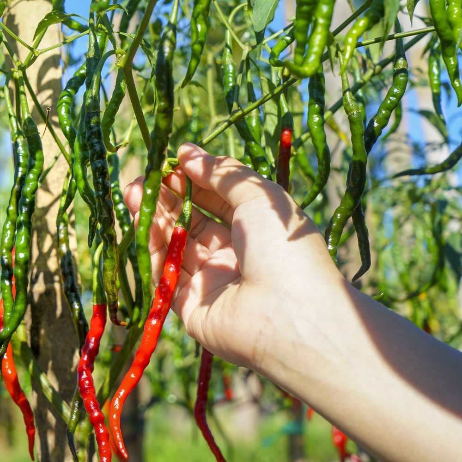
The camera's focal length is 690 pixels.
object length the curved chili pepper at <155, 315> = 6.5 inches
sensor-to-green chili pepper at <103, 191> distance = 14.9 inches
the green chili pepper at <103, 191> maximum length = 6.5 inches
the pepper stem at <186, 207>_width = 0.2 inches
